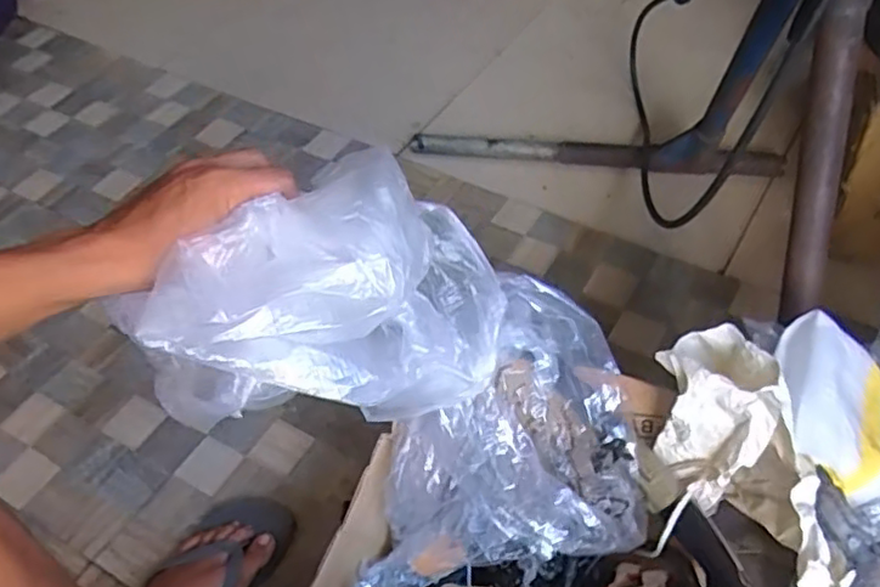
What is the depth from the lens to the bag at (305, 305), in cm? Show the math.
Edges: (159, 402), (480, 247)
Physical size across the view ≈ 25.4 cm
Apparent size = √((480 - 159)² + (402 - 247)²) = 356 px
Focal length ≈ 690 px
Depth = focal length × physical size / apparent size = 690 × 25.4 / 356 = 49.2 cm
